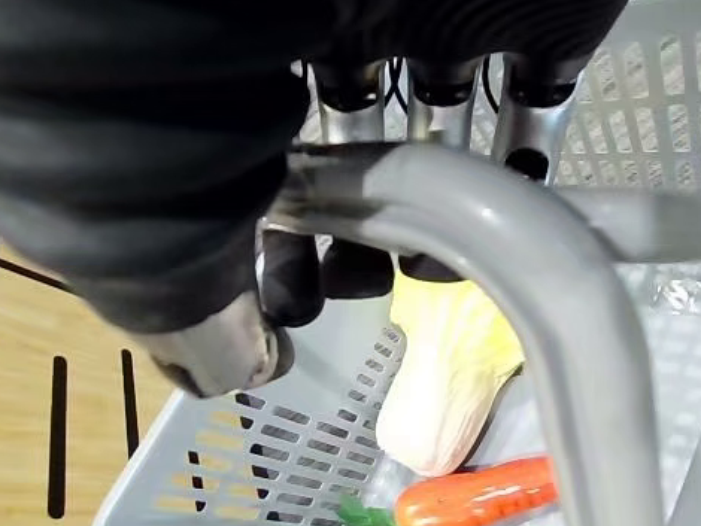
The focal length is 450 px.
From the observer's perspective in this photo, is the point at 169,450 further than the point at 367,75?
Yes

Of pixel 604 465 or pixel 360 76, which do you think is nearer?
pixel 604 465

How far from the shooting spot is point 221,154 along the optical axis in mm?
54

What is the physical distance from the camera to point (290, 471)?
304mm

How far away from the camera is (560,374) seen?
6.6cm

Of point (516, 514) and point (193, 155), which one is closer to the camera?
point (193, 155)

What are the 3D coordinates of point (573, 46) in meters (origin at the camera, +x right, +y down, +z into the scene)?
(0.041, -0.040, 0.084)

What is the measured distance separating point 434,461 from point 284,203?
0.279 metres

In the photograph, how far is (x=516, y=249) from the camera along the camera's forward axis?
0.216 ft

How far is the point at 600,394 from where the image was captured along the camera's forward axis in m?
0.063

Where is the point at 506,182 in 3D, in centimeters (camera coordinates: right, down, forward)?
(2.3, -1.2, 6.8)

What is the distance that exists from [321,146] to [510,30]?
0.038 meters

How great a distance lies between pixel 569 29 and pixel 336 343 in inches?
10.58

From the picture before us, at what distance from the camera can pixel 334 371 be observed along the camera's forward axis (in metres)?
0.325

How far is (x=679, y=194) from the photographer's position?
82 millimetres

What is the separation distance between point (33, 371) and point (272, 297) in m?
0.543

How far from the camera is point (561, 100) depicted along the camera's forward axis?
108 millimetres

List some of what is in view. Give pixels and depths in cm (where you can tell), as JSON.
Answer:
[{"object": "single carrot", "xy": [476, 498], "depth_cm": 29.0}, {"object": "pale yellow vegetable", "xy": [446, 364]}, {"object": "handle", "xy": [482, 207], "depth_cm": 6.7}]
